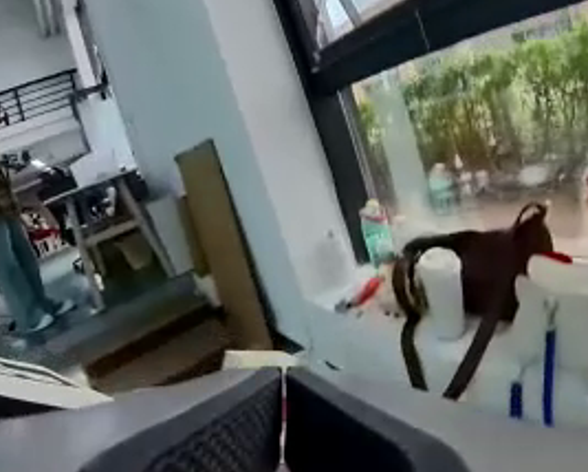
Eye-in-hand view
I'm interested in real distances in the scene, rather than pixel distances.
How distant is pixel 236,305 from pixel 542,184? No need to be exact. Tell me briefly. Pixel 542,184 and pixel 236,305 sit about 5 ft from each other.
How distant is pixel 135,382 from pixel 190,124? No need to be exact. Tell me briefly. Pixel 190,124 and pixel 135,382 sit about 4 ft from each other.
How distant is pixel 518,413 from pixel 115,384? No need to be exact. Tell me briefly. Pixel 115,384 and pixel 518,413 sit about 5 ft from each other.
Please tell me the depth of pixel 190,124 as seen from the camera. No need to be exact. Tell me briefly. In camera coordinates, pixel 190,124 has a depth of 4 ft.
